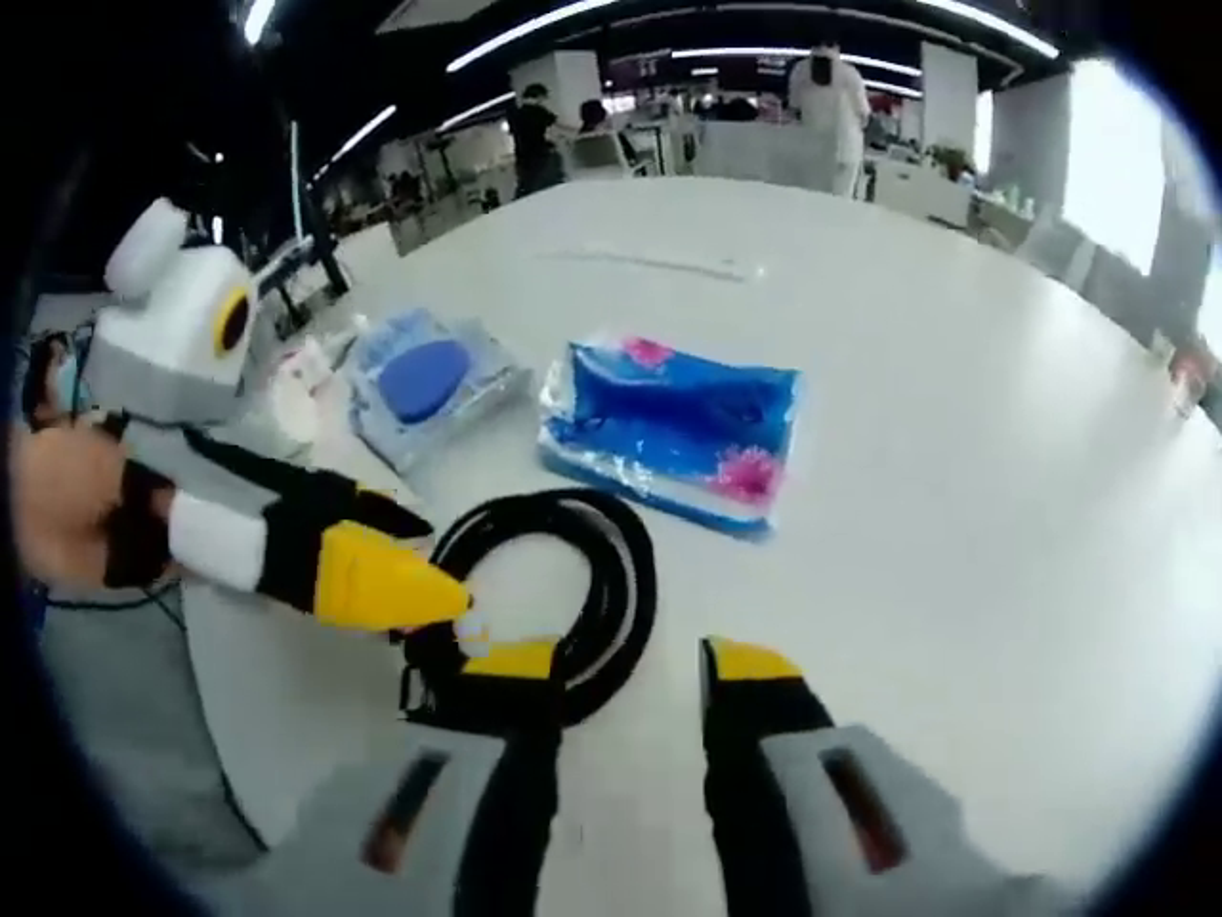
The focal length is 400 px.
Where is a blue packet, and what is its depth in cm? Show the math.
Pixel: (680, 430)
Opposite edges: (542, 406), (787, 457)
Size in the image = sqrt((787 - 542)**2 + (457 - 406)**2) = 250 px
Physical size ~ 13.3 cm
Depth = focal length * physical size / size in the image = 400 * 13.3 / 250 = 21.3 cm
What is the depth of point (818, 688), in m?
0.123
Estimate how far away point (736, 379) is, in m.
0.182
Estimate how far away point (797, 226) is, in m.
0.464
